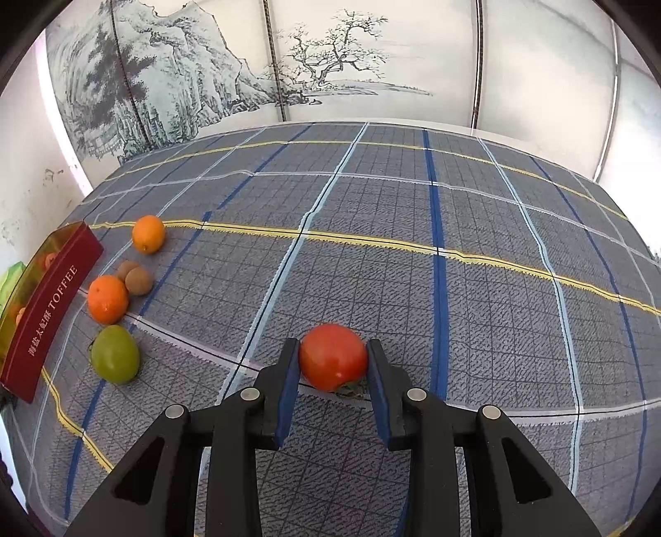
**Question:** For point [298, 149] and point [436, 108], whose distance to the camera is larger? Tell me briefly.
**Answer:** As for point [298, 149] and point [436, 108], the farther away is point [436, 108].

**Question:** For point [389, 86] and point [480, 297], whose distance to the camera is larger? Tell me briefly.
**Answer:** As for point [389, 86] and point [480, 297], the farther away is point [389, 86].

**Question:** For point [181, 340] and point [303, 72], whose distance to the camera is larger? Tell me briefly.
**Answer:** As for point [181, 340] and point [303, 72], the farther away is point [303, 72].

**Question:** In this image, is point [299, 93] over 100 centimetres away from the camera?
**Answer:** no

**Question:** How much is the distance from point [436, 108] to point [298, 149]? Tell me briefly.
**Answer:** Measured in 3D, the distance from point [436, 108] to point [298, 149] is 40.7 centimetres.

